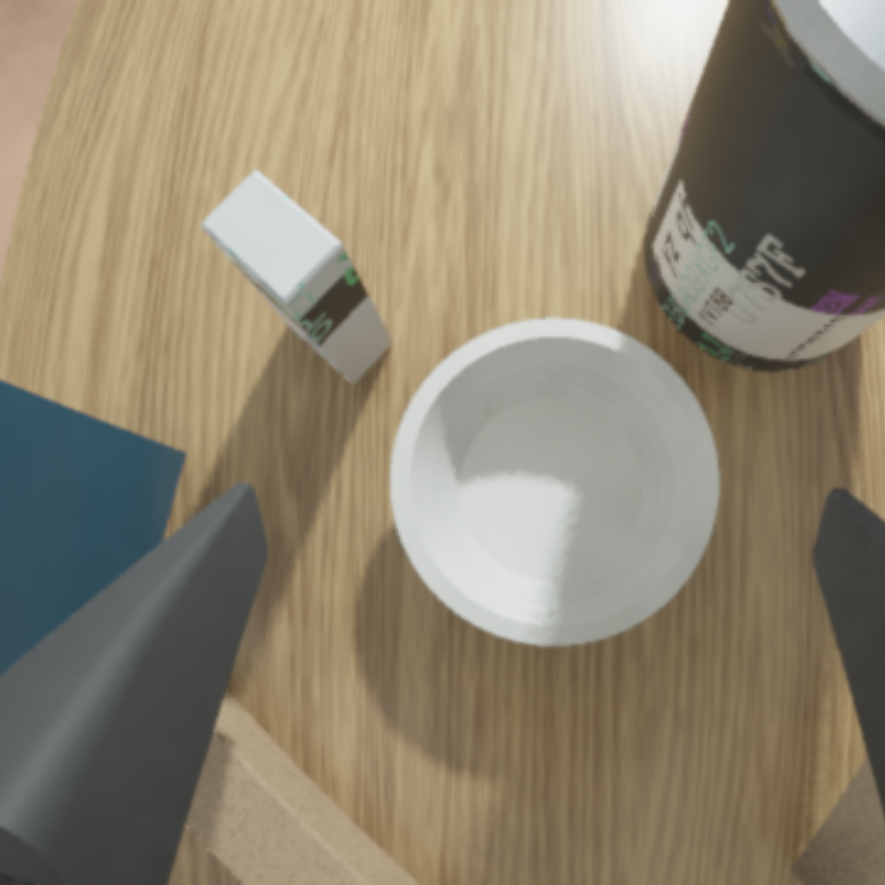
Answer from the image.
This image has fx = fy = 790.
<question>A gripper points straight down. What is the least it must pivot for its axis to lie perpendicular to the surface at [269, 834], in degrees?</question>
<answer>0°</answer>
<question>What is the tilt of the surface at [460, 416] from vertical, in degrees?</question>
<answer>23°</answer>
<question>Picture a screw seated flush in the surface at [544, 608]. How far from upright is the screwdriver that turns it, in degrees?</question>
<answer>67°</answer>
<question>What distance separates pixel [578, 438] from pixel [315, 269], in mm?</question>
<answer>86 millimetres</answer>
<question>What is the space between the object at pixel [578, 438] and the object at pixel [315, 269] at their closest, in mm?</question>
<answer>20 millimetres</answer>
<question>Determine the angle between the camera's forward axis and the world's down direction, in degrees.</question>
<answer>10°</answer>
